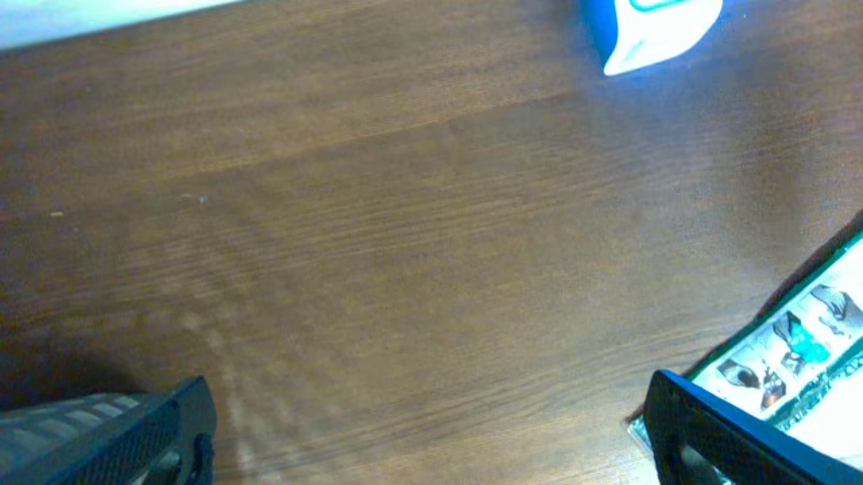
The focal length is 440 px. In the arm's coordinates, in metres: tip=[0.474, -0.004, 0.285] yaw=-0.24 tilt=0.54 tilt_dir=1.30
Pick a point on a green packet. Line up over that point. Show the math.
Green packet: at (784, 368)
Spot straight below the gripper: (423, 308)
Error right in the picture ≈ 0.323 m
Error up in the picture ≈ -0.050 m
Picture right, in the arm's axes = (cos(yaw), sin(yaw)) = (cos(-0.24), sin(-0.24)) = (0.971, -0.238)
Picture up, in the arm's axes = (-sin(yaw), cos(yaw)) = (0.238, 0.971)
Move = error right * picture right + error up * picture up = 0.323 * (0.971, -0.238) + (-0.050) * (0.238, 0.971) = (0.302, -0.125) m
Goal = tip + move = (0.474, -0.004) + (0.302, -0.125) = (0.776, -0.129) m
Length of the move = sqrt(0.302^2 + (-0.125)^2) = 0.327 m
Lined up already (within 0.02 m)? 0.327 >= 0.02, so no
